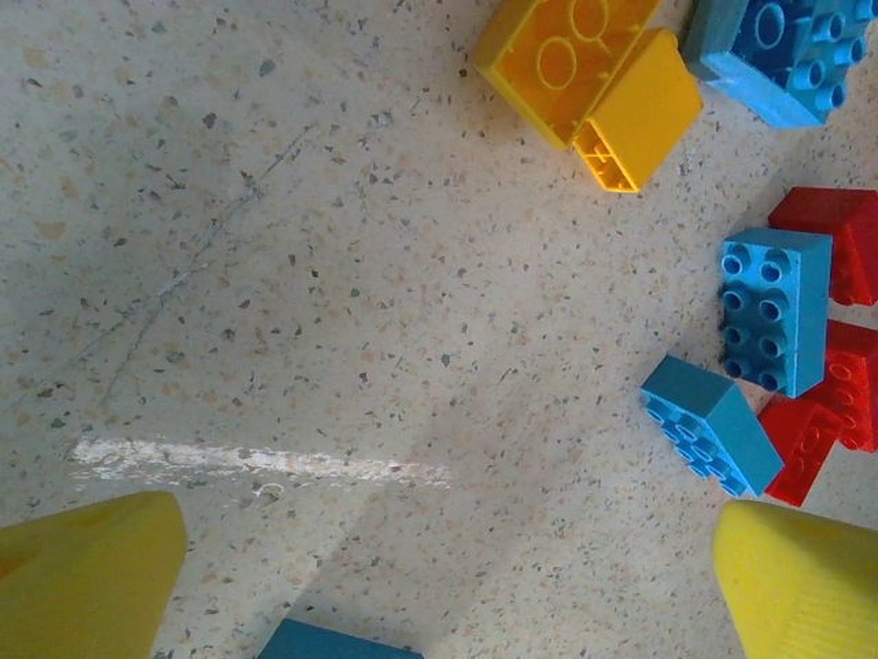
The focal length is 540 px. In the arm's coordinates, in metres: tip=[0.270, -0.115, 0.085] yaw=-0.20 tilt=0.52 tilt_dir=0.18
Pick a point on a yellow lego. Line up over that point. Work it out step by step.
Yellow lego: at (650, 103)
Where the gripper would land: (326, 381)
Gap right in the picture ≈ 0.101 m
Gap up in the picture ≈ 0.079 m
Picture right, in the arm's axes = (cos(yaw), sin(yaw)) = (cos(-0.20), sin(-0.20)) = (0.980, -0.199)
Picture up, in the arm's axes = (-sin(yaw), cos(yaw)) = (0.199, 0.980)
Move = gap right × picture right + gap up × picture up = 0.101 × (0.980, -0.199) + 0.079 × (0.199, 0.980) = (0.115, 0.057) m
New position = tip + move = (0.270, -0.115) + (0.115, 0.057) = (0.385, -0.058) m
Length of the move = √(0.115² + 0.057²) = 0.128 m
Already lined up (within 0.02 m)? 0.128 ≥ 0.02, so no
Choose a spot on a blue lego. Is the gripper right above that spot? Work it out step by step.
Blue lego: at (703, 412)
Where the gripper would land: (326, 381)
Gap right in the picture ≈ 0.130 m
Gap up in the picture ≈ -0.026 m
Picture right, in the arm's axes = (cos(yaw), sin(yaw)) = (cos(-0.20), sin(-0.20)) = (0.980, -0.199)
Picture up, in the arm's axes = (-sin(yaw), cos(yaw)) = (0.199, 0.980)
Move = gap right × picture right + gap up × picture up = 0.130 × (0.980, -0.199) + (-0.026) × (0.199, 0.980) = (0.122, -0.051) m
New position = tip + move = (0.270, -0.115) + (0.122, -0.051) = (0.392, -0.166) m
Length of the move = √(0.122² + (-0.051)²) = 0.132 m
Lined up (within 0.02 m)? 0.132 ≥ 0.02, so no
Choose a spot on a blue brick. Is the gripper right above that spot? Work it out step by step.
Blue brick: at (775, 271)
Where the gripper would land: (326, 381)
Gap right in the picture ≈ 0.167 m
Gap up in the picture ≈ 0.023 m
Picture right, in the arm's axes = (cos(yaw), sin(yaw)) = (cos(-0.20), sin(-0.20)) = (0.980, -0.199)
Picture up, in the arm's axes = (-sin(yaw), cos(yaw)) = (0.199, 0.980)
Move = gap right × picture right + gap up × picture up = 0.167 × (0.980, -0.199) + 0.023 × (0.199, 0.980) = (0.168, -0.011) m
New position = tip + move = (0.270, -0.115) + (0.168, -0.011) = (0.438, -0.126) m
Length of the move = √(0.168² + (-0.011)²) = 0.168 m
Lined up (within 0.02 m)? 0.168 ≥ 0.02, so no
